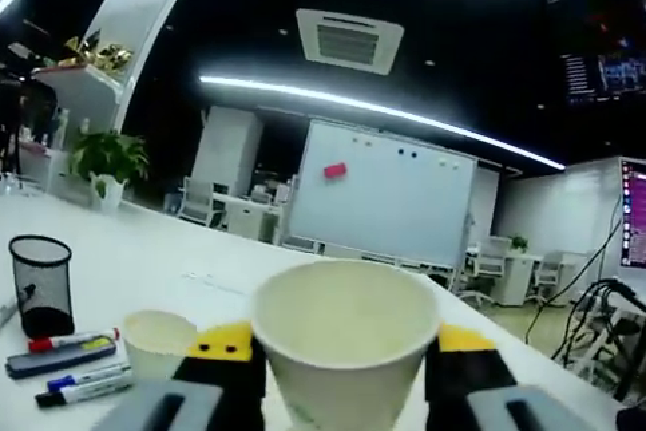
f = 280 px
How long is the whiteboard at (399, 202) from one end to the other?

Approximately 0.868 m.

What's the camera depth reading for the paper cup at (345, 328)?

The depth is 0.127 m.

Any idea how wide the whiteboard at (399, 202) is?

It measures about 0.587 m.

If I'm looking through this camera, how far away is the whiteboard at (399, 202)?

That's 1.352 m.

